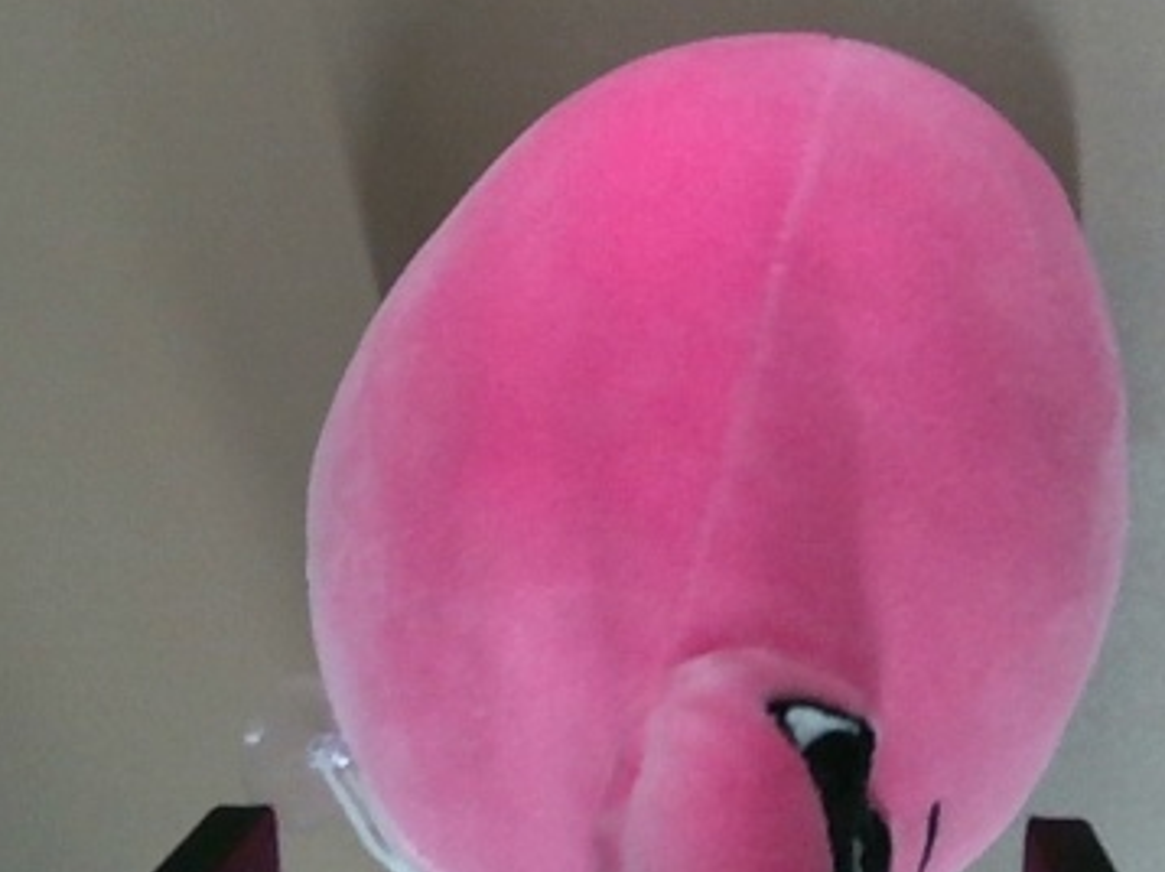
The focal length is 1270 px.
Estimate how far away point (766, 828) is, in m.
0.128
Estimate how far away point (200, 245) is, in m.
0.304
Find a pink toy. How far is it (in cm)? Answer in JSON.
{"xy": [717, 486], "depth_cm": 15.8}
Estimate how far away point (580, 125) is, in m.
0.187
